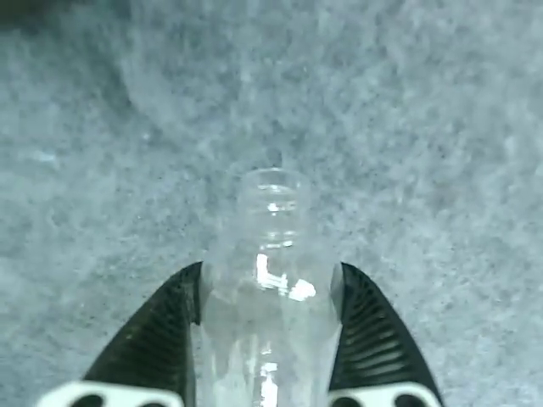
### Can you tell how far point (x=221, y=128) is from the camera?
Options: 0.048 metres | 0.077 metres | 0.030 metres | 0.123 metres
0.123 metres

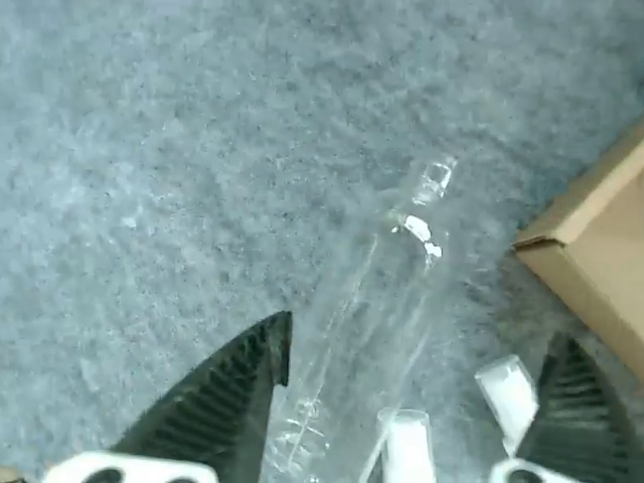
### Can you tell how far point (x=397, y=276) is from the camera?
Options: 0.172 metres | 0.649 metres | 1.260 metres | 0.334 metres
0.172 metres

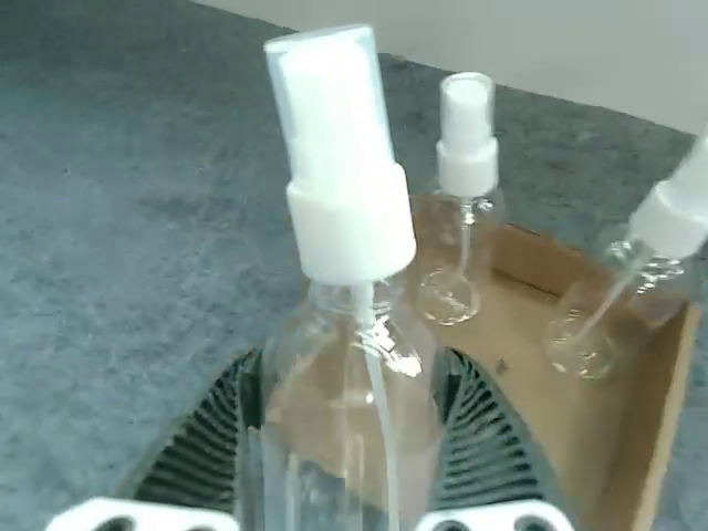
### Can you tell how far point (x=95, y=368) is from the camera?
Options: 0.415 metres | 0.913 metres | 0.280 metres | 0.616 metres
0.280 metres

